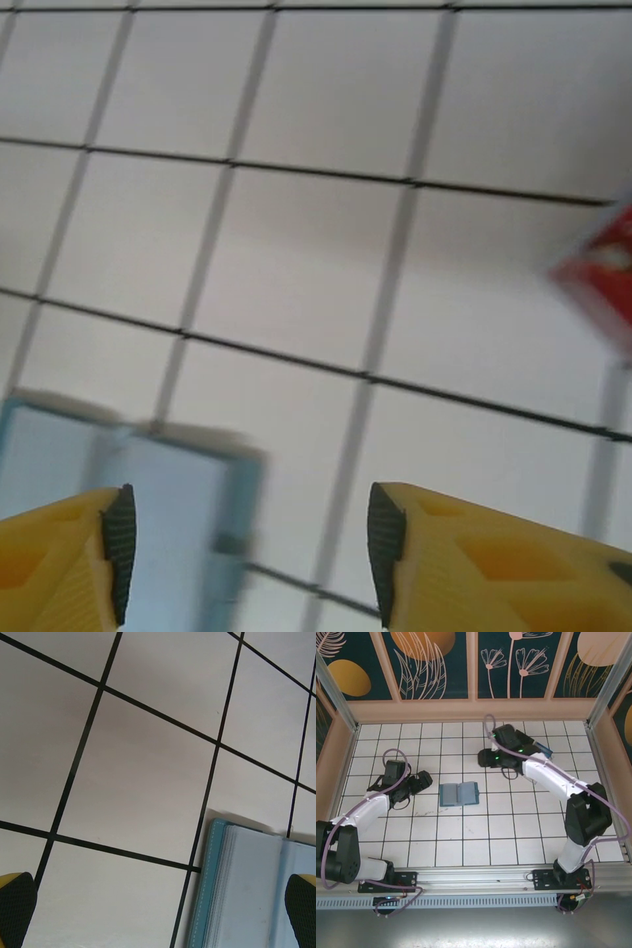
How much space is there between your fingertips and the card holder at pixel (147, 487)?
17.6 centimetres.
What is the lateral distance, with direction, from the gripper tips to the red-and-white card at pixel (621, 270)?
14.6 centimetres to the right.
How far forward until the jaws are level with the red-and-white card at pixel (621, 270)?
12.0 centimetres.
